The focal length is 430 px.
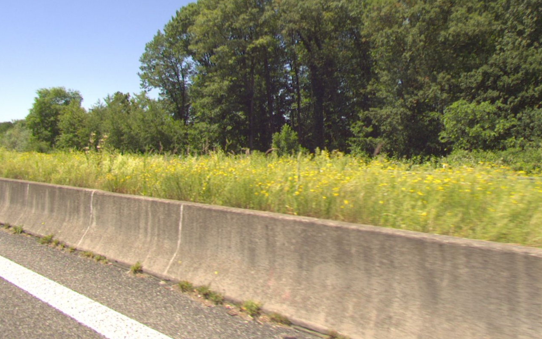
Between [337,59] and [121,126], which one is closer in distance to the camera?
[337,59]

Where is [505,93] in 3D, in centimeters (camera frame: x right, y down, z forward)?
(2001, -626, 3537)

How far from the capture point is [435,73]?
129 feet

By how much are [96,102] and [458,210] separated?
64616mm

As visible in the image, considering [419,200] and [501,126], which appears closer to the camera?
[419,200]

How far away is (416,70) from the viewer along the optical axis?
41.5 metres

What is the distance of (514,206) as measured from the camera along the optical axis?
321 cm

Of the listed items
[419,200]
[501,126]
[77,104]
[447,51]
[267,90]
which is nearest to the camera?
[419,200]

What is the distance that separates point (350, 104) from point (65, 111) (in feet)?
137

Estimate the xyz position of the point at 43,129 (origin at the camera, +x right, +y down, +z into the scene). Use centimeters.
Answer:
(-3804, -658, 7280)

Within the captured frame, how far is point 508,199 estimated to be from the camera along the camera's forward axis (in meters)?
3.27

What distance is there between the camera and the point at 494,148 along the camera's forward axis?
3504 centimetres

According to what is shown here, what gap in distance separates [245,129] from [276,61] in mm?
9640

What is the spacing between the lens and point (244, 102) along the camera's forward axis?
57.8m

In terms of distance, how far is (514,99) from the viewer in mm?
34647

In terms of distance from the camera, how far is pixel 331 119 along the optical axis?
6682 centimetres

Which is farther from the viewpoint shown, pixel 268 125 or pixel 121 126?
pixel 268 125

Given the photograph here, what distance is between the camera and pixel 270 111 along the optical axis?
59.2 m

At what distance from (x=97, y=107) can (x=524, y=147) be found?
53.6 metres

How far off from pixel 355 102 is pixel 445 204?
51.3 metres

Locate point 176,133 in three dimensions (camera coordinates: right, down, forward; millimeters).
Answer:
(-11951, -4430, 54289)

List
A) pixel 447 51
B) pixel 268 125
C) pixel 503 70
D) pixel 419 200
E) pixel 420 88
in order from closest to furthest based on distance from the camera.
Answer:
1. pixel 419 200
2. pixel 503 70
3. pixel 447 51
4. pixel 420 88
5. pixel 268 125

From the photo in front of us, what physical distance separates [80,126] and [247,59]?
28.7 meters
